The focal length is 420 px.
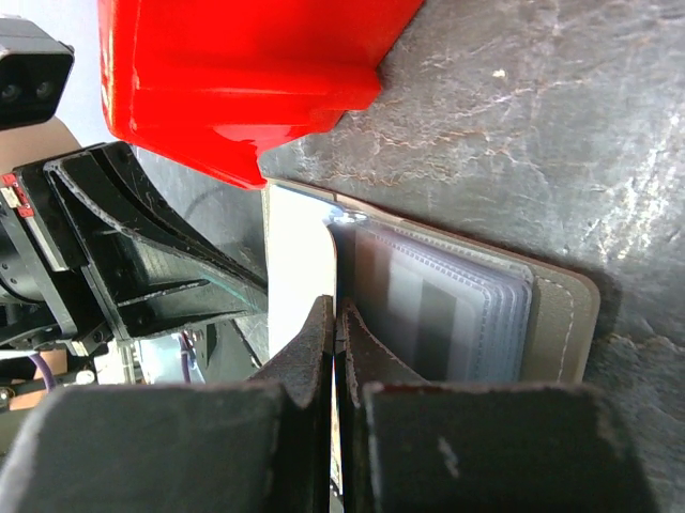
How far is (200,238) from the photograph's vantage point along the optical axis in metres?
0.229

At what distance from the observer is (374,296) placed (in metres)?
0.151

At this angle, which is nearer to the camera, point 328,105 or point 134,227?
point 328,105

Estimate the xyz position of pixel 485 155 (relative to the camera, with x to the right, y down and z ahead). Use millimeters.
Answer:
(37, -26, 106)

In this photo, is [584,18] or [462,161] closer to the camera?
[584,18]

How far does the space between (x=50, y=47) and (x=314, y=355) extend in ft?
0.655

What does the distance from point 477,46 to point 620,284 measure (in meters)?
0.065

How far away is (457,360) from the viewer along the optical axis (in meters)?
0.116

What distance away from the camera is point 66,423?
3.2 centimetres

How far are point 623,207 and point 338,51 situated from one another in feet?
0.269

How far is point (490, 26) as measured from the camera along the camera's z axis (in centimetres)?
9.8

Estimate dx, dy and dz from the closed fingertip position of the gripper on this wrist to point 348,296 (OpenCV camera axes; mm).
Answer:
(5, -2, 15)

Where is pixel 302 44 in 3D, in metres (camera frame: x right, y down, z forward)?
(-0.010, -0.056, 0.109)

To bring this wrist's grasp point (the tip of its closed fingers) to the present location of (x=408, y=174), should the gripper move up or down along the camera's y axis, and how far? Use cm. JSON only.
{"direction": "up", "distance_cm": 4.4}

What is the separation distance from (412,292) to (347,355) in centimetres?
4.4

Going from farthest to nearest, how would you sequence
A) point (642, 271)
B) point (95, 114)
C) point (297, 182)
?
point (95, 114), point (297, 182), point (642, 271)

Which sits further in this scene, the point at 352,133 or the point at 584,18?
the point at 352,133

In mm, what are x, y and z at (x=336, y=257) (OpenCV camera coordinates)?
(-2, 0, 160)

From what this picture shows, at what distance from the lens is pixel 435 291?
0.121m

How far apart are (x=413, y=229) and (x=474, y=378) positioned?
0.155 ft

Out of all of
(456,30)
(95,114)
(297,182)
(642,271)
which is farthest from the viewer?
(95,114)

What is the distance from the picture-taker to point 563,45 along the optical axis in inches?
3.37

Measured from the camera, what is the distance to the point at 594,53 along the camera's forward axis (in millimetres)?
81

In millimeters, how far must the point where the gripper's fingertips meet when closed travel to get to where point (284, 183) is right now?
77

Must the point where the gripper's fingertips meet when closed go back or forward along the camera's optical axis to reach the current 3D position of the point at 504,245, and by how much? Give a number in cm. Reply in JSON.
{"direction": "back", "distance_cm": 4.4}

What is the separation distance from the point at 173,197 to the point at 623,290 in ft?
1.310

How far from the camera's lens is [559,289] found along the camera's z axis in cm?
9.3
